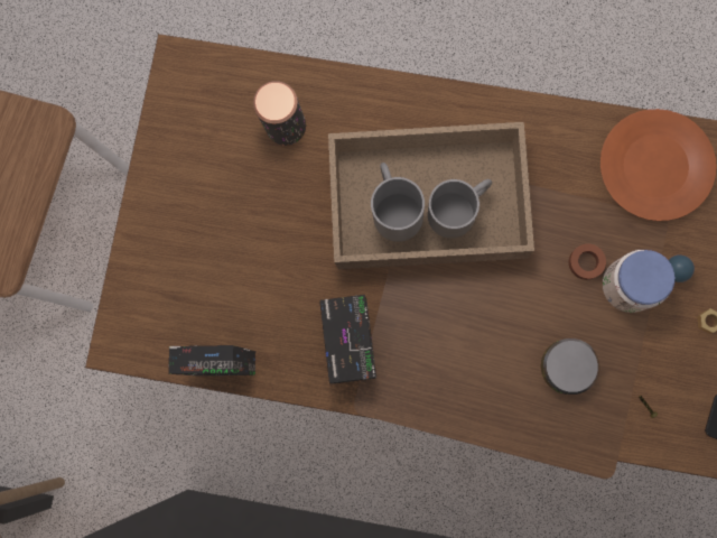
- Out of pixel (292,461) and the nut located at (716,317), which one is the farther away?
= pixel (292,461)
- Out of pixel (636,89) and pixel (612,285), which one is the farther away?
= pixel (636,89)
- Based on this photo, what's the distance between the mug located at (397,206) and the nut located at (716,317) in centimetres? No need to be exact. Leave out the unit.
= 52
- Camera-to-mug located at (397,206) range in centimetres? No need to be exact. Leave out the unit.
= 134
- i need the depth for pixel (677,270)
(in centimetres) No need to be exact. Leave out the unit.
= 127
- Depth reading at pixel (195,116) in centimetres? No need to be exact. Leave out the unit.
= 138
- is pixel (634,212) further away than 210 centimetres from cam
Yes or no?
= no
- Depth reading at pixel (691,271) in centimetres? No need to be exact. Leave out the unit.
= 127
